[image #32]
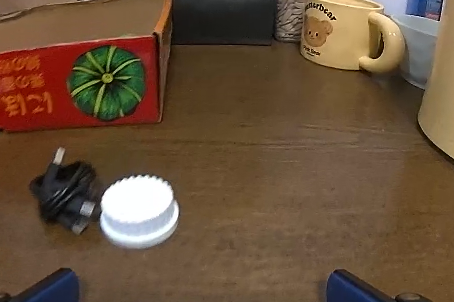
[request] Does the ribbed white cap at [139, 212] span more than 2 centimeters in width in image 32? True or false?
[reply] True.
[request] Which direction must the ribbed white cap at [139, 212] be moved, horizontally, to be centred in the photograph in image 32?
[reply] Right.
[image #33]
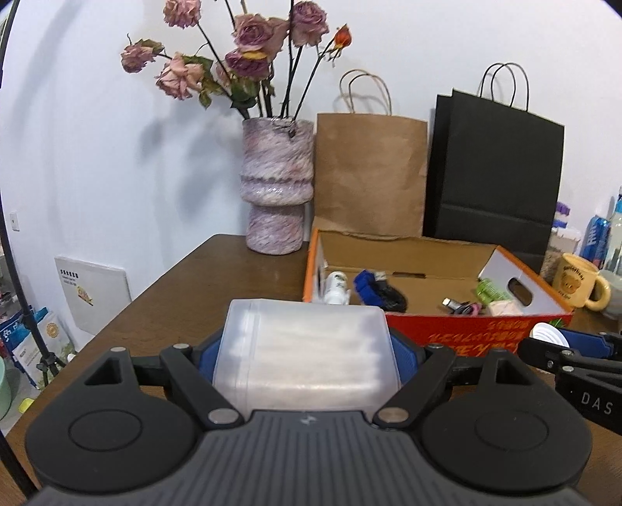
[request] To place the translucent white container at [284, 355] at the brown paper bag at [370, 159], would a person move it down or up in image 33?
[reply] Up.
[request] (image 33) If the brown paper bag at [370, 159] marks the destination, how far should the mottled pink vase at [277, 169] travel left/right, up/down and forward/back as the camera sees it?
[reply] 15.8 centimeters to the right, 3.2 centimeters up, 3.3 centimeters forward.
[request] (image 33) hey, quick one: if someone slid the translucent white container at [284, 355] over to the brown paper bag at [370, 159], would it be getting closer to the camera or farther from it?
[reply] Farther.
